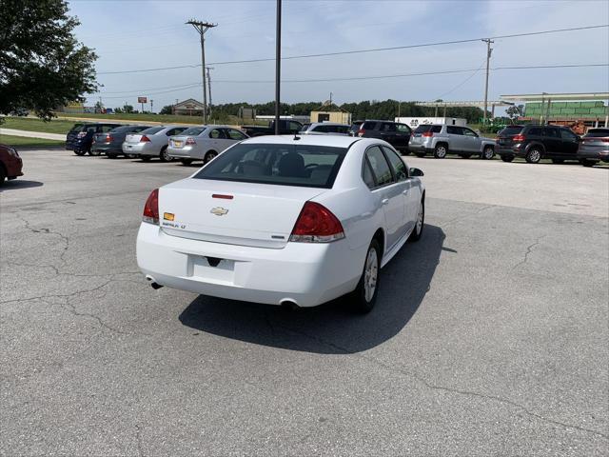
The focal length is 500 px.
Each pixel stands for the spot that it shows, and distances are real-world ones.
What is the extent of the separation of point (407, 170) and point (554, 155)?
20758 mm

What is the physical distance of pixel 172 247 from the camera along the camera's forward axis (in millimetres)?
3816

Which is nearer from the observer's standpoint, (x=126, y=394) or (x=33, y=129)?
(x=126, y=394)

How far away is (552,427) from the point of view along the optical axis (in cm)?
286

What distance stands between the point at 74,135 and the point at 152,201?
22.4m

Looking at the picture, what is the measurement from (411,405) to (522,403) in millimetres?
715

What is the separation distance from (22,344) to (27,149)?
88.5 ft

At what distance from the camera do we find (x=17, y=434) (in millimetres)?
2646

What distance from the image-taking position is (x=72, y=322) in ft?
13.4

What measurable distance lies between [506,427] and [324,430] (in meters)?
1.05

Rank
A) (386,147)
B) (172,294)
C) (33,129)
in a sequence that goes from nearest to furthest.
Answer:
(172,294) < (386,147) < (33,129)

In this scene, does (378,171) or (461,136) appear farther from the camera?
(461,136)

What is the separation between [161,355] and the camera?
11.7ft

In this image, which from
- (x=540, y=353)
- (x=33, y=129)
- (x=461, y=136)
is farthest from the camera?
(x=33, y=129)

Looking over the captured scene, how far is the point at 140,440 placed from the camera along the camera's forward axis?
8.65ft

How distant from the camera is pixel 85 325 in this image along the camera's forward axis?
13.3ft

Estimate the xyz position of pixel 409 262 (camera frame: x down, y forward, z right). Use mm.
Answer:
(419, 6172, 1305)

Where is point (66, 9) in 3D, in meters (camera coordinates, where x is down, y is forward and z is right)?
(-14.14, 32.19, -15.43)

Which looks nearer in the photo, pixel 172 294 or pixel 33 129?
pixel 172 294

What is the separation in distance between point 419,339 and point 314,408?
4.36 feet

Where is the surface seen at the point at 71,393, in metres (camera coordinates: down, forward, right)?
(1.01, 3.05, -1.43)

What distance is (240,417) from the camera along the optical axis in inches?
113

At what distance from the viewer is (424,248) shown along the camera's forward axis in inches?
270
